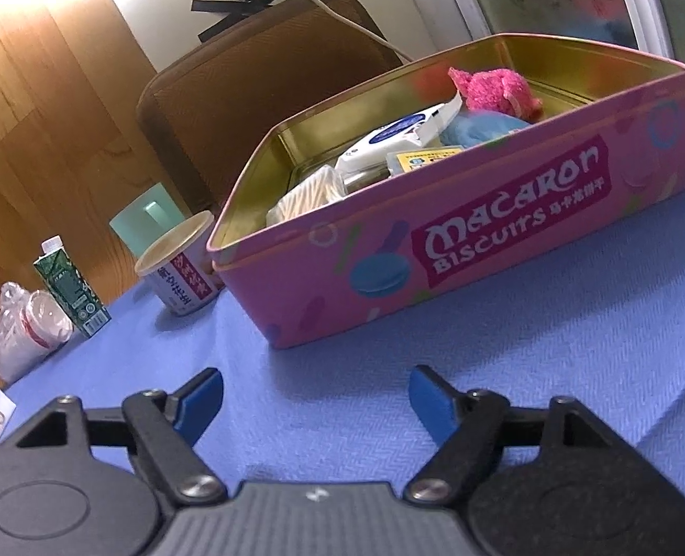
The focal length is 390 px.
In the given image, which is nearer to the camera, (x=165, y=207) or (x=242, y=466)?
(x=242, y=466)

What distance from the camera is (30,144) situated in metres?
0.42

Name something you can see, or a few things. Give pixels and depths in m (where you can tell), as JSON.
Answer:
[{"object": "small yellow box", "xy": [421, 160]}, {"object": "pink biscuit tin", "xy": [508, 239], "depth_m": 0.180}, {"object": "pink plush toy", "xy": [495, 90], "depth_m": 0.294}, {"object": "white tissue pack", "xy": [398, 137], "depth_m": 0.281}]

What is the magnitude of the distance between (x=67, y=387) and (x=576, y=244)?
448 mm

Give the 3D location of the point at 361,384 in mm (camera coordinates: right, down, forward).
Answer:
(9, 48, 175)

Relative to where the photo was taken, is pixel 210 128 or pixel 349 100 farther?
pixel 210 128

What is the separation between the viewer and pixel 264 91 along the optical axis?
487 mm

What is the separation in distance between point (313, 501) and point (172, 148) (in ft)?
1.75

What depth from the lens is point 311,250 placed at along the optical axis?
180 millimetres

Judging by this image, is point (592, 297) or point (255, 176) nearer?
point (592, 297)

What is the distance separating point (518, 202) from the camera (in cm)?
16.8

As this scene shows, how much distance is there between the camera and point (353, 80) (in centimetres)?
51.9

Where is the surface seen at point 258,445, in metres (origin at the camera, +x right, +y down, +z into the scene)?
(-0.038, 0.079, 0.169)

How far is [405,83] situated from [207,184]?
0.29m

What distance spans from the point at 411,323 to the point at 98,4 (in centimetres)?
59.3

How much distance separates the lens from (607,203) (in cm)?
16.8

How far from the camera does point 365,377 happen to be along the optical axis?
0.584 ft

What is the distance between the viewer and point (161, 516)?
47mm
